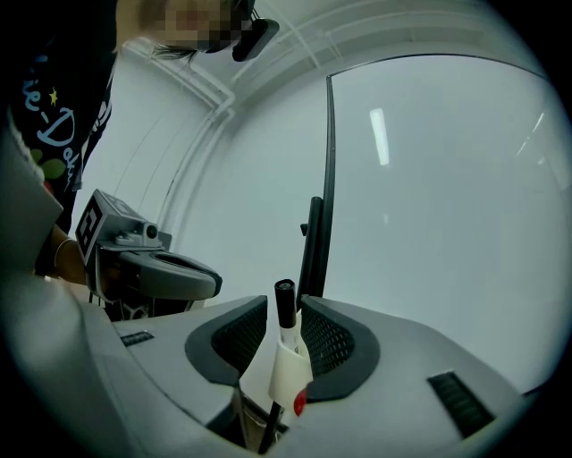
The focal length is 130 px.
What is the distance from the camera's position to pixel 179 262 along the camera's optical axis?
141 mm

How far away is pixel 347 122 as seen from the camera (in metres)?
0.239

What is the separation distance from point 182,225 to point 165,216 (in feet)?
0.645

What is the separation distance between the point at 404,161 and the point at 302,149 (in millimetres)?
703

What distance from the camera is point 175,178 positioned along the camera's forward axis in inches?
42.79

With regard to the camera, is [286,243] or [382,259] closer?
[382,259]

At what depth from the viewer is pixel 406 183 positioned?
153 millimetres

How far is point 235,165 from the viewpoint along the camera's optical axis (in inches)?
48.47

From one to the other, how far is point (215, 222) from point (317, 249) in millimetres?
1160

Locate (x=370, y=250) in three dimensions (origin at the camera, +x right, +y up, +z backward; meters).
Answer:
(0.115, -0.029, -0.167)

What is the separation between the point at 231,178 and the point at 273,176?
615mm

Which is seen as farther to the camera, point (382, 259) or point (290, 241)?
point (290, 241)

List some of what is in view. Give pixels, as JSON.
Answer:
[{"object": "whiteboard marker", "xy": [283, 344]}]

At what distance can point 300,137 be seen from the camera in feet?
2.588

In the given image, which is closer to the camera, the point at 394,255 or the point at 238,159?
the point at 394,255

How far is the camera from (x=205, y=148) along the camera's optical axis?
1308 millimetres

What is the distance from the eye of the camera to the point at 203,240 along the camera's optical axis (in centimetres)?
118.8

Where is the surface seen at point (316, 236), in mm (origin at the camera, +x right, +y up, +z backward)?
(49, -13, -218)
